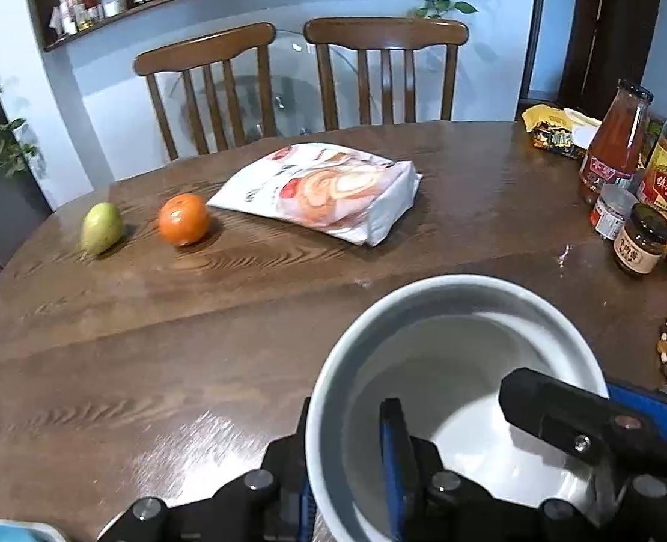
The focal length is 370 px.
closer to camera: the surface at (664, 359) or the surface at (351, 90)?
Answer:
the surface at (664, 359)
the surface at (599, 218) vs the surface at (150, 344), which is further away
Answer:
the surface at (599, 218)
Is the surface at (520, 23) farther from the camera than the surface at (300, 286), or is it the other way around?
Answer:
the surface at (520, 23)
Estimate depth: the surface at (494, 14). Answer in inches.
Answer:
42.5 inches
